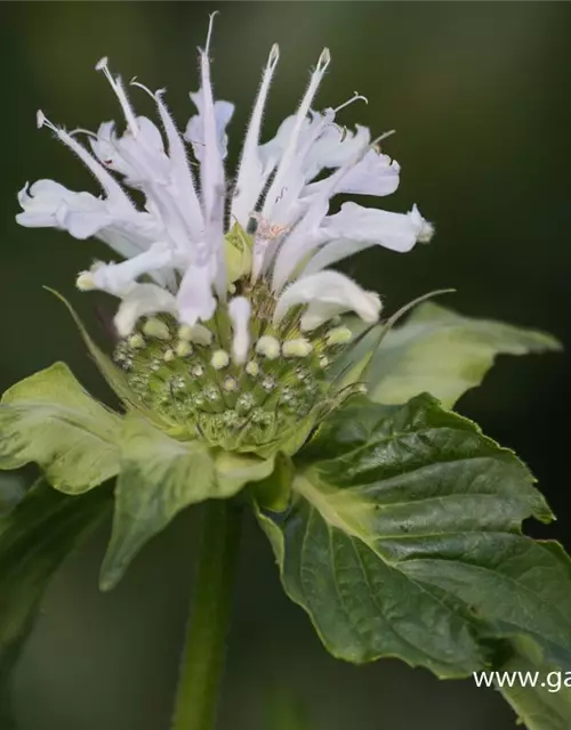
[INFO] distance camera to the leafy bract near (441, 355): 18.8 cm
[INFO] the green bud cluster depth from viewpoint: 16.4 cm
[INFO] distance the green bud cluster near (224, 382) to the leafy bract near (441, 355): 3.4 cm
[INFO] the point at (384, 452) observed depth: 16.2 cm
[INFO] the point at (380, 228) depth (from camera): 16.5 cm
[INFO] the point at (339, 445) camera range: 16.4 cm
